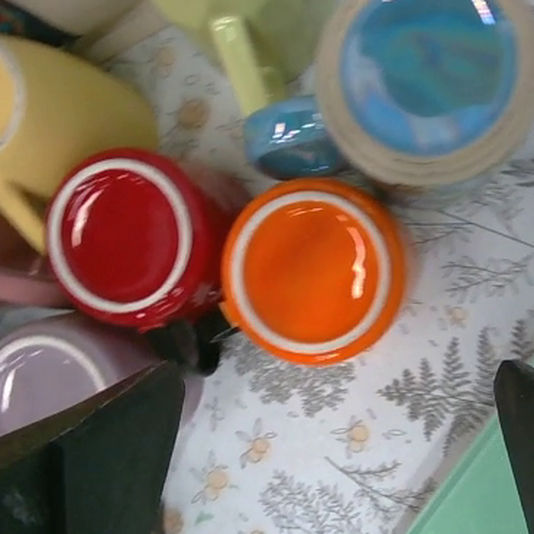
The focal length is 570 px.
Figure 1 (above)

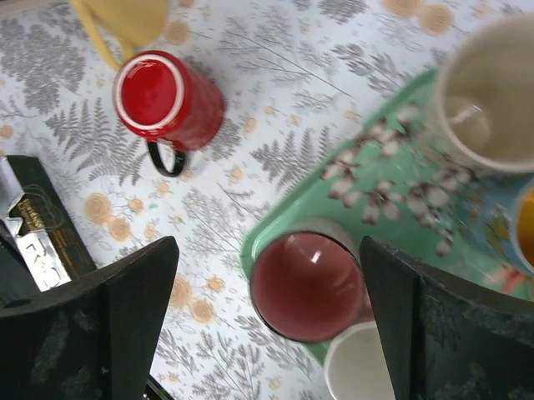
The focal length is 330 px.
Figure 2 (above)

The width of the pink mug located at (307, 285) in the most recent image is 8.4 cm.
